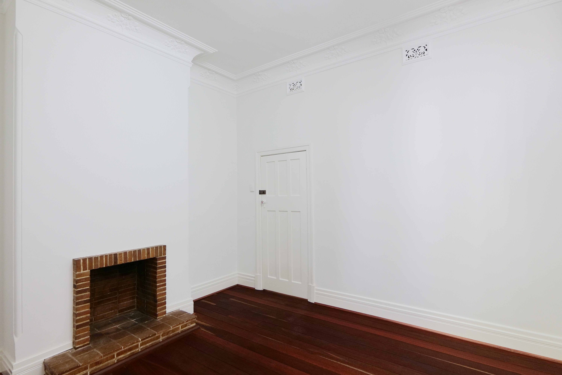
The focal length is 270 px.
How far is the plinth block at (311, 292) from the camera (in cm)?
356.2
